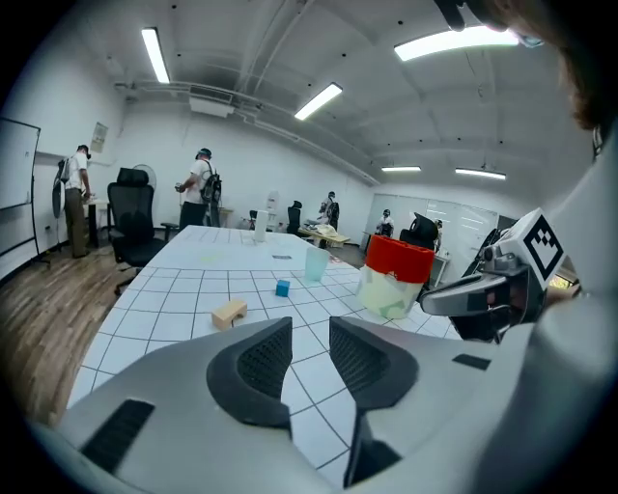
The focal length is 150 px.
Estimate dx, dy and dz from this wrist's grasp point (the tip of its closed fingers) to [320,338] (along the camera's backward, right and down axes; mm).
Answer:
(-132, 10, 116)

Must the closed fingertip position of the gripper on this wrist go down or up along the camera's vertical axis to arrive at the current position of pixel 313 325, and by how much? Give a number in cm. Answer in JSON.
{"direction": "down", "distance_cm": 10.7}

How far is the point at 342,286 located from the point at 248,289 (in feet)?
0.971

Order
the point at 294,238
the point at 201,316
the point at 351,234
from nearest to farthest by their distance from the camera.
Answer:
the point at 201,316 → the point at 294,238 → the point at 351,234

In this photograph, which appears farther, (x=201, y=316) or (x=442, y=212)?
(x=442, y=212)

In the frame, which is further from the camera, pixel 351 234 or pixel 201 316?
pixel 351 234

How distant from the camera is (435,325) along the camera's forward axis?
30.9cm

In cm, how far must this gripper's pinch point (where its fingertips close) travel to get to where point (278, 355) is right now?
4.5

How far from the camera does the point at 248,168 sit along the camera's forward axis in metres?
3.166

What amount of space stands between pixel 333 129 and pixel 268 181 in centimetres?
239.9

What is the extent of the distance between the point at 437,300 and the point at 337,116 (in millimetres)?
4622

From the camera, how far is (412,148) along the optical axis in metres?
3.239

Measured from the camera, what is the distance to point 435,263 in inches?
129.35

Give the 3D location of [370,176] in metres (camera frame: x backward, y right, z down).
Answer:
(-4.756, 2.173, -2.560)

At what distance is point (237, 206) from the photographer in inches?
127.53

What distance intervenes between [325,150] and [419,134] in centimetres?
257.9

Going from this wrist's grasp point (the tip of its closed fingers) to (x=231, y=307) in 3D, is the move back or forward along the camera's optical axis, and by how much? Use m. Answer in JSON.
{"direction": "forward", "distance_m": 0.118}

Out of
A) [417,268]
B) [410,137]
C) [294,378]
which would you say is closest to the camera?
[294,378]

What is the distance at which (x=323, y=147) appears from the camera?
11.970 feet

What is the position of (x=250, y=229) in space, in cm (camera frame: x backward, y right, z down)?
(-320.6, -137.9, -40.1)

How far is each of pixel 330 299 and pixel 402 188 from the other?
574.1cm

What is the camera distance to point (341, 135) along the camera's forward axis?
3646mm

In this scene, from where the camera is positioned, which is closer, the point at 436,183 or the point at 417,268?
the point at 417,268

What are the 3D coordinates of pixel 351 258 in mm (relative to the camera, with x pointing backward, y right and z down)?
(-3985, 1140, 327)

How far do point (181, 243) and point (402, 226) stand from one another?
17.781 feet

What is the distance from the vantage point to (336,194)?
4688 mm

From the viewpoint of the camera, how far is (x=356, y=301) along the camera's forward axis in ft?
1.296
